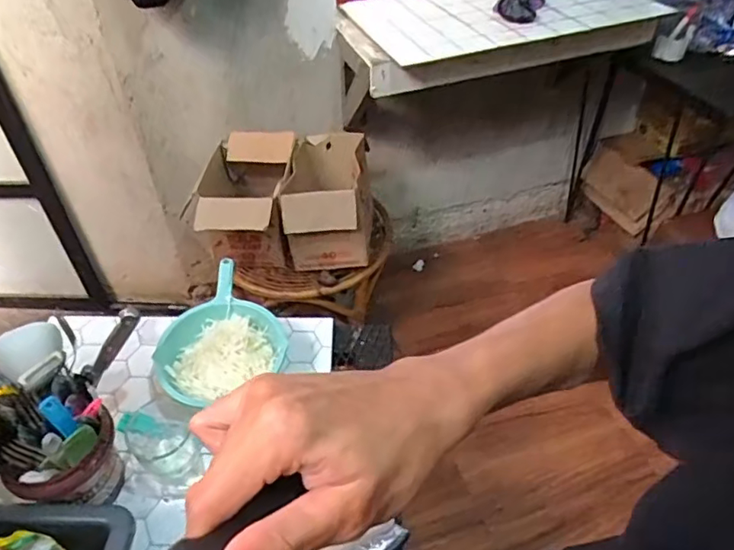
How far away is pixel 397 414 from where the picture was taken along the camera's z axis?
0.233 meters

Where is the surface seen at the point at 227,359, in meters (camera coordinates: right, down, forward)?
(-0.202, 0.122, 0.783)

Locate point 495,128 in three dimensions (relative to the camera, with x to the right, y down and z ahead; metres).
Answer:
(0.428, -0.493, 1.895)

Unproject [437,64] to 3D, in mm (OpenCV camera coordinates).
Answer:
(172, -519, 1379)

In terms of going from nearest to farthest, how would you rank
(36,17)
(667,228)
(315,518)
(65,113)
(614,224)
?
(315,518) < (36,17) < (65,113) < (667,228) < (614,224)

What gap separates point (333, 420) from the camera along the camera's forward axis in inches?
8.36

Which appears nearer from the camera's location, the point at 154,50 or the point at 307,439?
the point at 307,439

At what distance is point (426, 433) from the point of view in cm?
23.5

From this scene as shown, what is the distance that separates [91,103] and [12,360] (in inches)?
41.74

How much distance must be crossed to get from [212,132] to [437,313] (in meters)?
1.033

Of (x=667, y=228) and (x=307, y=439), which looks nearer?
(x=307, y=439)

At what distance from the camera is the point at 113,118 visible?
146.4cm

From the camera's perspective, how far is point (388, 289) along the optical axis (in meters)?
2.139

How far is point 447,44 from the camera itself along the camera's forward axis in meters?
1.367

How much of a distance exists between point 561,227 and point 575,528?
123.0 cm

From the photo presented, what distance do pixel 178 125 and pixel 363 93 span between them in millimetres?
533

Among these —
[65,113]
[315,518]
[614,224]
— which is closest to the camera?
[315,518]

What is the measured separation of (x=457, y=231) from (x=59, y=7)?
1.590 meters

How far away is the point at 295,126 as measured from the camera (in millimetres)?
1804

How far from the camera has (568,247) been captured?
226.8cm

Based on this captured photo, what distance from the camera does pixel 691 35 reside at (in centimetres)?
170.0

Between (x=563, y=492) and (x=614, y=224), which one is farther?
(x=614, y=224)

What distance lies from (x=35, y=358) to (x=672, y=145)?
7.022 feet
